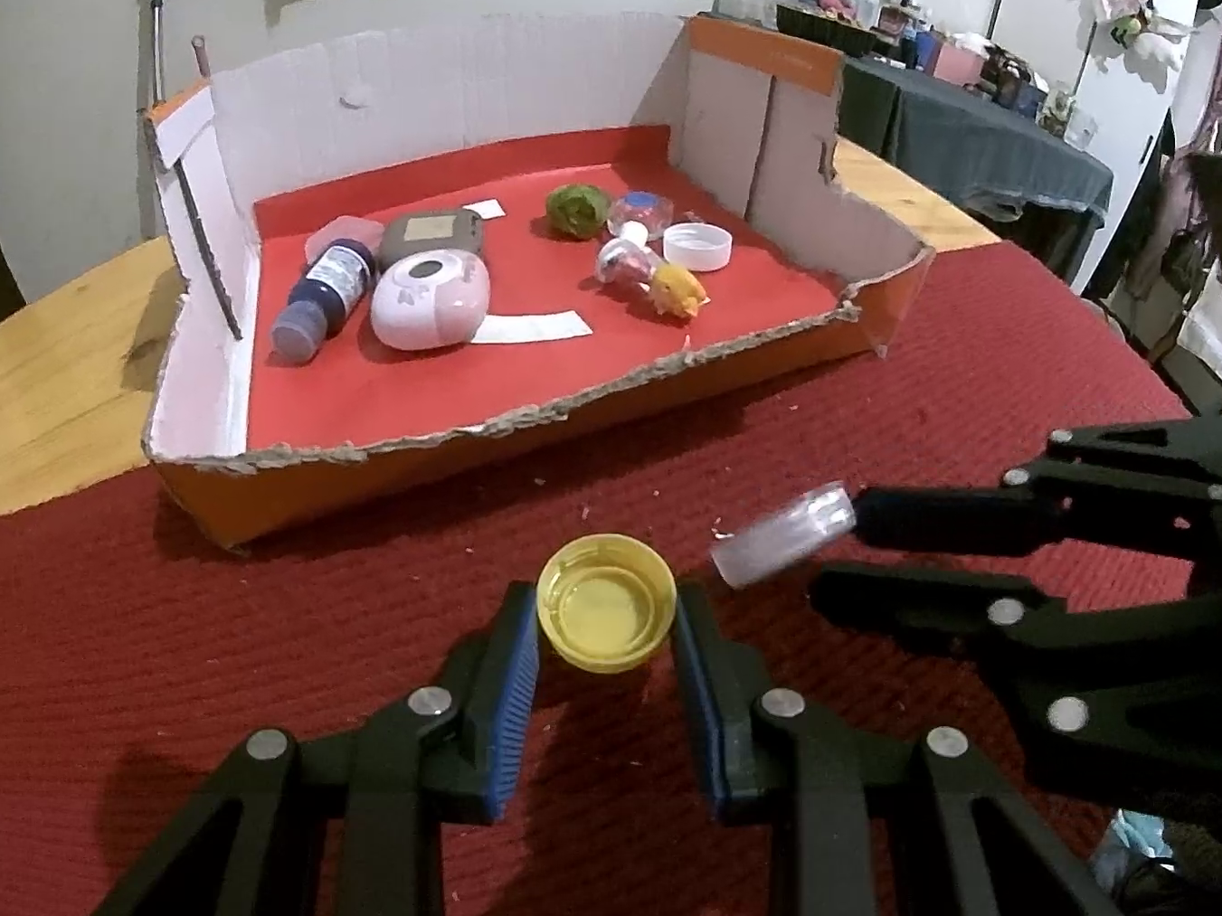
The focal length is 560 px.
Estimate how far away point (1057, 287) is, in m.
0.32
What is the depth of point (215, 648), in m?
0.12
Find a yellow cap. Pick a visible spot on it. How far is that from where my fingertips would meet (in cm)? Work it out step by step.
Where the fingertips would meet: at (605, 602), depth ≈ 13.1 cm
Yellow cap: at (607, 614), depth ≈ 12.0 cm
Forward = object depth - fingertip depth = 12.0 - 13.1 = -1.1 cm
Right of the fingertips ≈ 0.1 cm
Down from the fingertips ≈ 0.0 cm
Distance = sqrt(forward^2 + right^2 + down^2) = sqrt((-1.1)^2 + 0.1^2 + 0.0^2) = 1.1 cm
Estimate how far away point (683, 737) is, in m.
0.12
